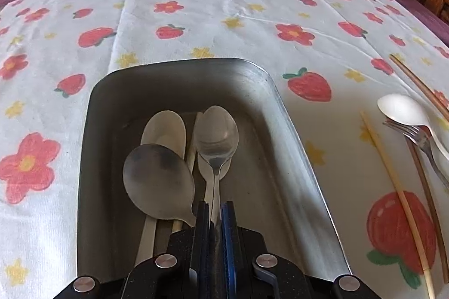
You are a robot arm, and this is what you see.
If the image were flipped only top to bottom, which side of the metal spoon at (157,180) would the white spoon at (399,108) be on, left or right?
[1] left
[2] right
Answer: [2]
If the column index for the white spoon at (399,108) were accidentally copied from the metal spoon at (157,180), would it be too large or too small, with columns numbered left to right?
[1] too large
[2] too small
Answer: [2]
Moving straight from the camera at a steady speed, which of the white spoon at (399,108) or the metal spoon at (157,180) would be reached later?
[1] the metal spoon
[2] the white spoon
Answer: [2]
